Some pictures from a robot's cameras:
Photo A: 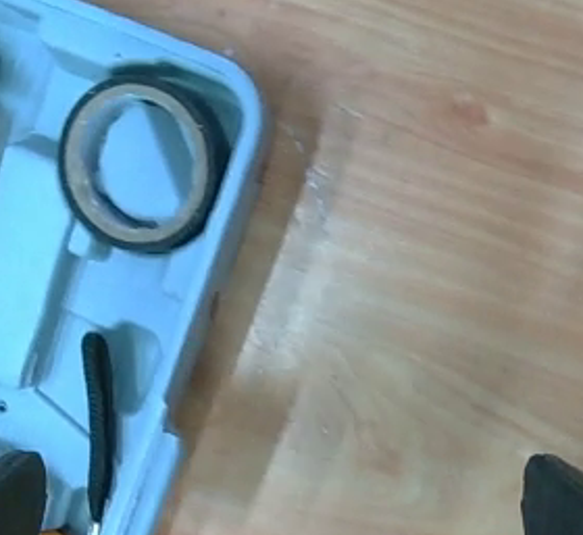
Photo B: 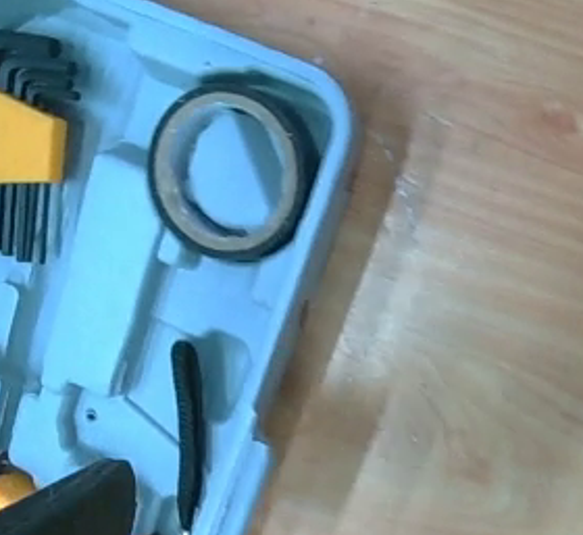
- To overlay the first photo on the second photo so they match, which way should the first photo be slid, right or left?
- Right
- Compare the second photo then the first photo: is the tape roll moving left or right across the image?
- Left
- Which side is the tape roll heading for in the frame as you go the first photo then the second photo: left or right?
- Right
